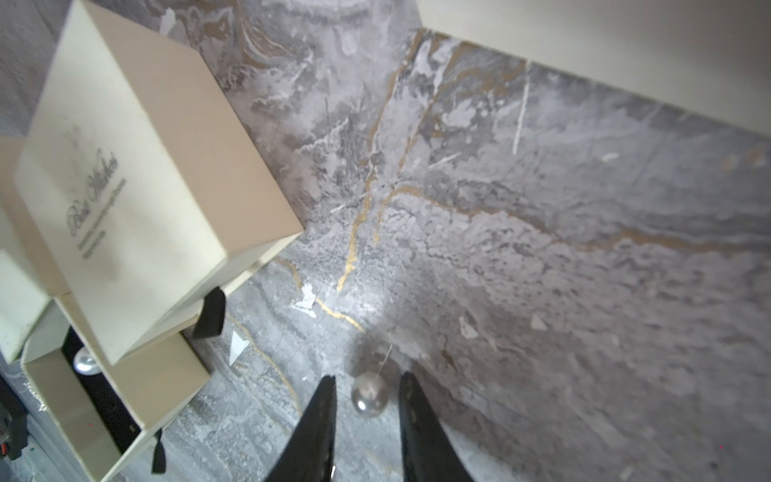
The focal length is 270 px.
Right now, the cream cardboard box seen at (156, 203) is 8.8cm from the gripper tips.
